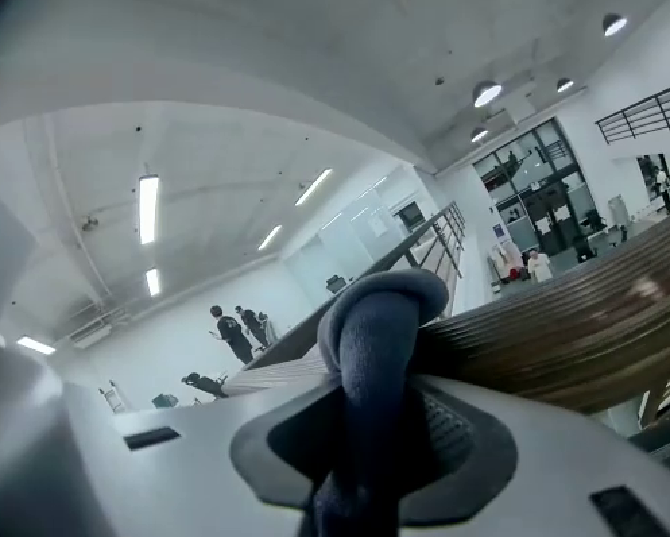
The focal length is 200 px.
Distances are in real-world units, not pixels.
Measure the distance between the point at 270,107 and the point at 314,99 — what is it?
13.64 inches

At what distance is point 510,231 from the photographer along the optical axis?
5.58 meters

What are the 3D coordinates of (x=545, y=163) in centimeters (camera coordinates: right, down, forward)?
(681.4, -367.1, 419.6)

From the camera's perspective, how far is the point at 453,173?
6.02 metres

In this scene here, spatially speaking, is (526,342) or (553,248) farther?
(553,248)

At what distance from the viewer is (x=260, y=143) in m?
3.44

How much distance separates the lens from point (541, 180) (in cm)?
444.8

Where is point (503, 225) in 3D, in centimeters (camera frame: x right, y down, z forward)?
(579.6, -156.2, 556.5)

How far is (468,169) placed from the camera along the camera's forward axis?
5732 mm

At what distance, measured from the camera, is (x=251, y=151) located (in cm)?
349.9

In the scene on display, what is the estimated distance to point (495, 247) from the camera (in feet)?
19.10

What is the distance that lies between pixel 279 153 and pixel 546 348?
15.532 feet

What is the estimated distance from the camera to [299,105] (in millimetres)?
1262

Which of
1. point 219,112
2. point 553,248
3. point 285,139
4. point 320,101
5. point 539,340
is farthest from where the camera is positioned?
point 553,248

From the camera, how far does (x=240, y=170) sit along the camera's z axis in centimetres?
380.8

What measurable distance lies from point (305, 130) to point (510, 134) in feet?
20.18

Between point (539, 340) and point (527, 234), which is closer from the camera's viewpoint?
point (539, 340)

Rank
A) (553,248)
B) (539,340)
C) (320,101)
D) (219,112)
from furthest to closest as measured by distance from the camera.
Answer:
(553,248), (219,112), (320,101), (539,340)

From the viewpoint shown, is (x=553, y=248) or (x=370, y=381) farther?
(x=553, y=248)

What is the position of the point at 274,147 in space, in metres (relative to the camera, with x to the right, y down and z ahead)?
(-1.248, -2.349, 3.713)

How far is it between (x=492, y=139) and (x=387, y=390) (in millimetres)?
7712

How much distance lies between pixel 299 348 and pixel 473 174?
786.3cm

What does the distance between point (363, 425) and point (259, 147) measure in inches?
172.46
